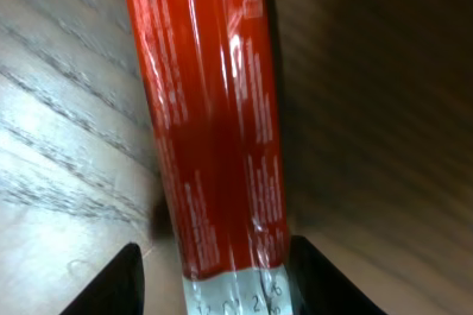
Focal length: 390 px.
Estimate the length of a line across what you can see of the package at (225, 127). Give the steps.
True span ~ 2.9 cm
Opposite edges: (154, 136), (277, 122)
Apparent span = sqrt((277 - 154)**2 + (136 - 122)**2) = 124 px
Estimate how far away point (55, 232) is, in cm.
10.3
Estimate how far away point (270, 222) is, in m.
0.10
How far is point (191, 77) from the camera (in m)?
0.08
